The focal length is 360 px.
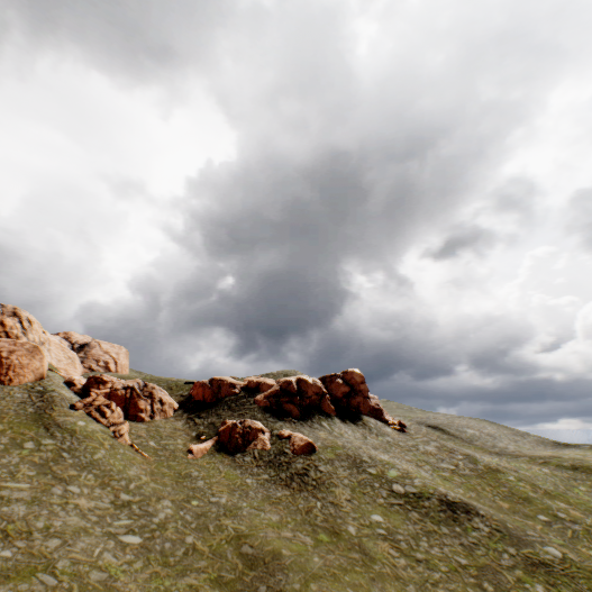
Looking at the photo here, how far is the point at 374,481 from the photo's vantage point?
37.6m

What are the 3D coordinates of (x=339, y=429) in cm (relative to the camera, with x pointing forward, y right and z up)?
(4905, 580, -1871)

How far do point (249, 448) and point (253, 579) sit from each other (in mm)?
18564

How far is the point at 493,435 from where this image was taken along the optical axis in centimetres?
7561

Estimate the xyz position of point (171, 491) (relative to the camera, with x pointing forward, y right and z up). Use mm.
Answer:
(31201, -11384, -17951)

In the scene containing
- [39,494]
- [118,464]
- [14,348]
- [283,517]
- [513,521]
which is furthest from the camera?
[14,348]

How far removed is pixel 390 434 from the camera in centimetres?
5384

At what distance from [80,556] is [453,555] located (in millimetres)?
27755

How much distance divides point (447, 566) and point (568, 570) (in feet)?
32.7

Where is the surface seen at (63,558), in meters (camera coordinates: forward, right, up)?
(20.39, -14.21, -16.17)

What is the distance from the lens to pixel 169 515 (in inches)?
1091

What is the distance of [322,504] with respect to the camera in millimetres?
32583

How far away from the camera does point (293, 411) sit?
48593mm

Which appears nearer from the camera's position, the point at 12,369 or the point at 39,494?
the point at 39,494

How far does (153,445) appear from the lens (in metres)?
39.3

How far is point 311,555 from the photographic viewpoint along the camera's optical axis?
25.8m

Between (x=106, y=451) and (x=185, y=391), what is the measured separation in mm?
26166

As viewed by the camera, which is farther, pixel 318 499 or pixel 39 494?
pixel 318 499

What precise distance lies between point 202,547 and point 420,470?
2881cm

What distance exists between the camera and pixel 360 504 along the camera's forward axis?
33467 millimetres

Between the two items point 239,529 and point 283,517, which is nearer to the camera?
point 239,529

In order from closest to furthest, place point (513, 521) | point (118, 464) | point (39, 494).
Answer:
point (39, 494) → point (118, 464) → point (513, 521)

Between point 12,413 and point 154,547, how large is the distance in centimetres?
2132
